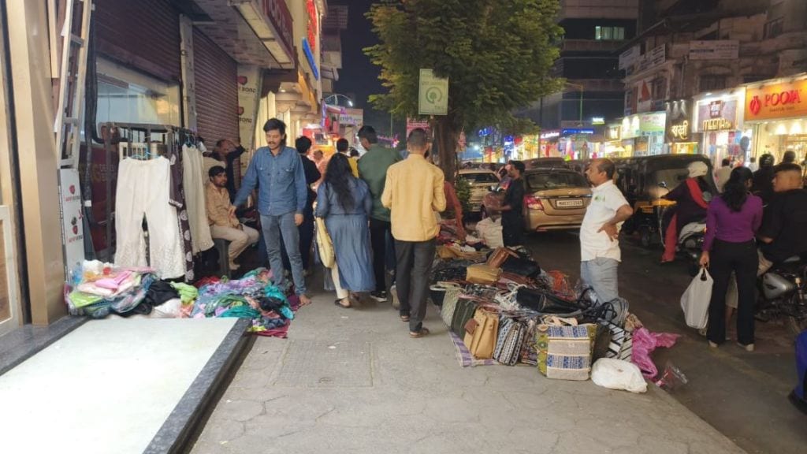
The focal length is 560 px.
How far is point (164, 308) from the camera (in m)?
5.477
